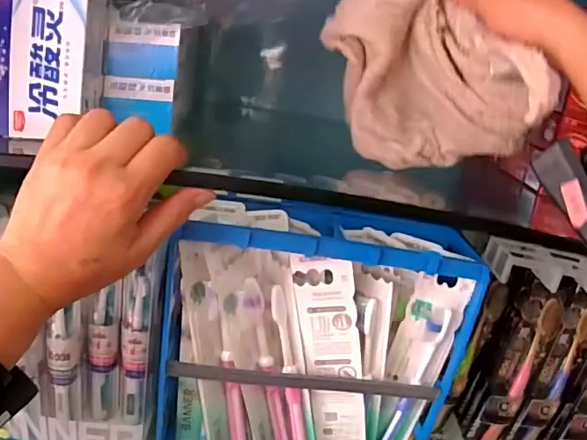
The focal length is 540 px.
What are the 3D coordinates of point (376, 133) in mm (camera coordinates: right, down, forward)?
(63, -64, 399)

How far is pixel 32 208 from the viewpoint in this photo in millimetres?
274

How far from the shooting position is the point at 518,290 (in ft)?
1.596

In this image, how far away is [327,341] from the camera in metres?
0.409

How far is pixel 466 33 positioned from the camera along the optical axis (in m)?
0.339

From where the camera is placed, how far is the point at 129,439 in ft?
1.287

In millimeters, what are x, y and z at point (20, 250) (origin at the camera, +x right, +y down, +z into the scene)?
(-149, 14, 270)

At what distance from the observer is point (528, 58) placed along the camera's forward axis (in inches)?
11.29

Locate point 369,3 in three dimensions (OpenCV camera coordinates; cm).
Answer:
(5.8, -15.3, 36.2)

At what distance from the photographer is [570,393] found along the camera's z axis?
50.0 cm

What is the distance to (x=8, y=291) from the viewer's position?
25.4 cm

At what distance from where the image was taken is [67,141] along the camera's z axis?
276 mm
